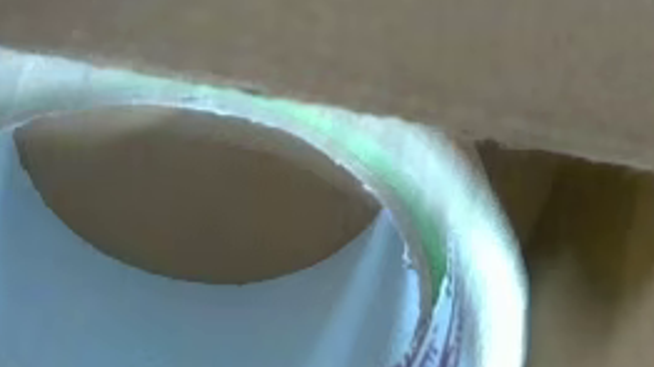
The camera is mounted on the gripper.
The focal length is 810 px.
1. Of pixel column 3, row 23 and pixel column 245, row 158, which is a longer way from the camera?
pixel column 245, row 158
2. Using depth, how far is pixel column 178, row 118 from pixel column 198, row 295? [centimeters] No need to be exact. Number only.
4
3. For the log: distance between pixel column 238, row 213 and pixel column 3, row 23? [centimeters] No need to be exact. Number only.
13
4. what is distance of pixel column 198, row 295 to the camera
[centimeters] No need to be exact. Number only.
19
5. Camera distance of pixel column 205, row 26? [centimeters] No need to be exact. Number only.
5
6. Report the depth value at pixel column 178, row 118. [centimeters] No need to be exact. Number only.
17
